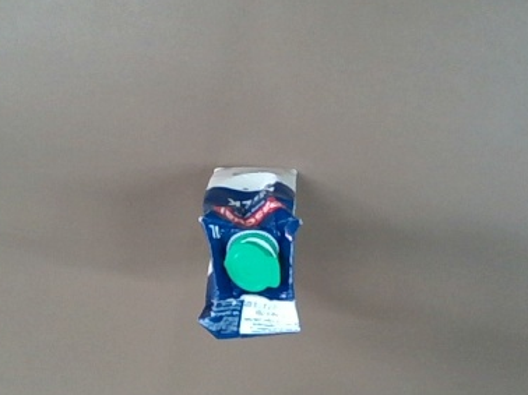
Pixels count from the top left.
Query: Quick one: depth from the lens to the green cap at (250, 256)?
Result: Approx. 309 millimetres.
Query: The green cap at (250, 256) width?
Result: Approx. 32 millimetres.
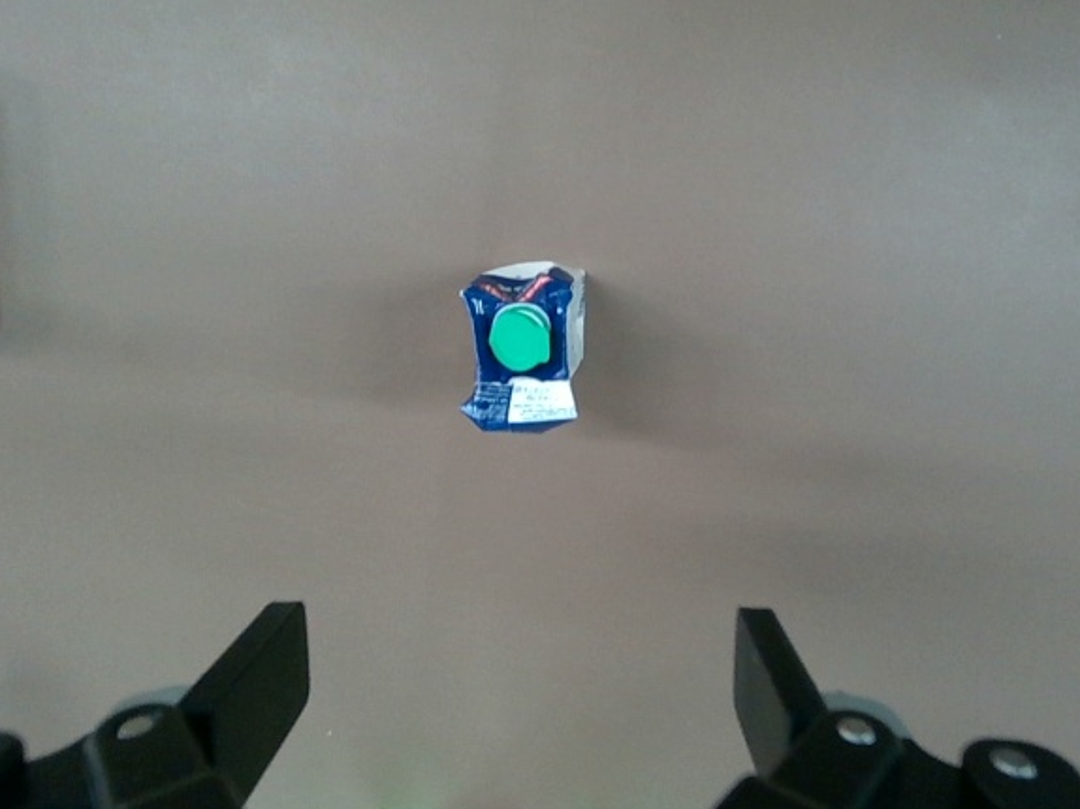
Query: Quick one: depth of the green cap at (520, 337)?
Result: Approx. 372 millimetres.
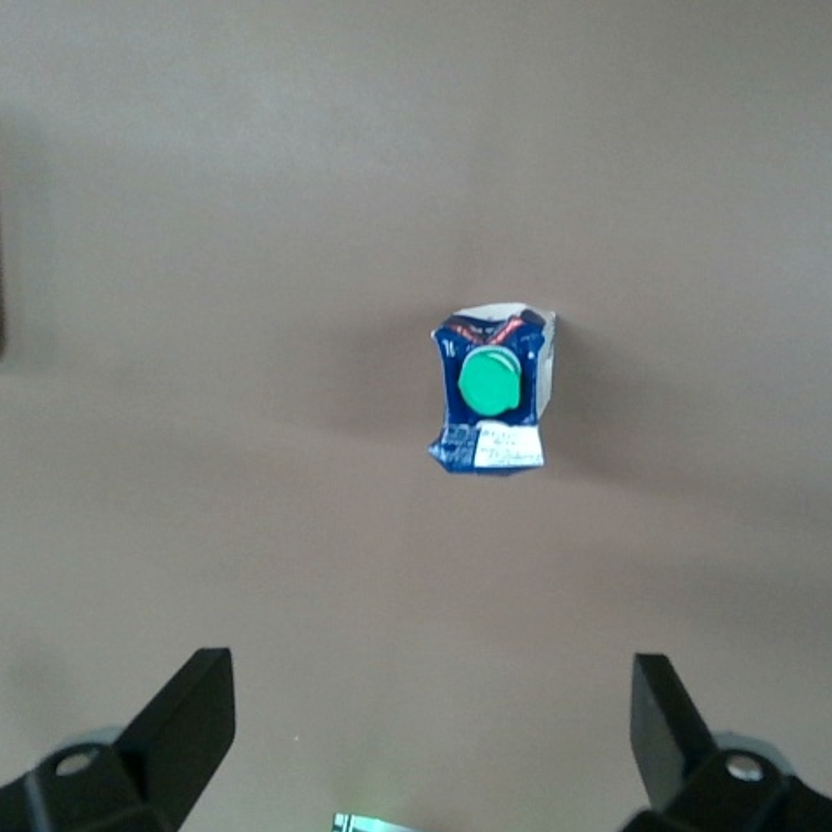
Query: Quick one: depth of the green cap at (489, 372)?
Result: Approx. 341 millimetres.
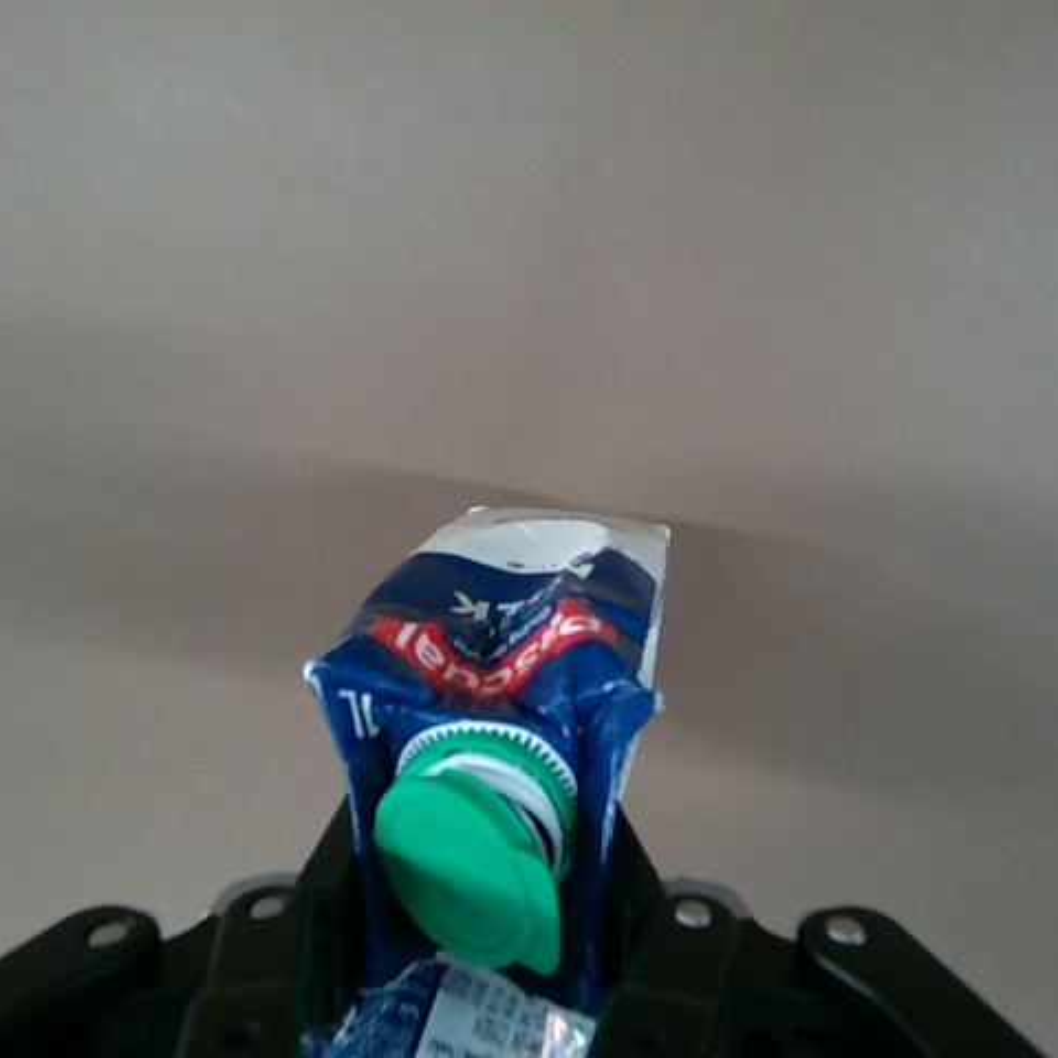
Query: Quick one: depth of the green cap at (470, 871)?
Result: Approx. 134 millimetres.
